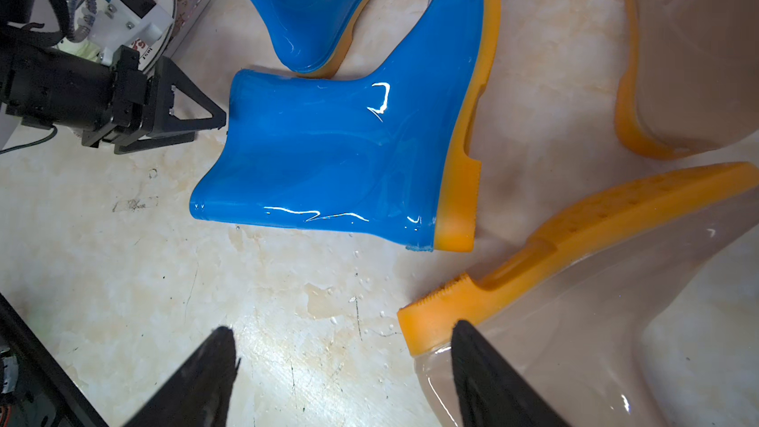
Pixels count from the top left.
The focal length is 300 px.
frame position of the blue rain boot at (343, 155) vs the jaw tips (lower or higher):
higher
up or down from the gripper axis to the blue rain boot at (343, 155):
down
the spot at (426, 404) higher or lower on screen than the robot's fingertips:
lower
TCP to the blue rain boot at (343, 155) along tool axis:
190 millimeters
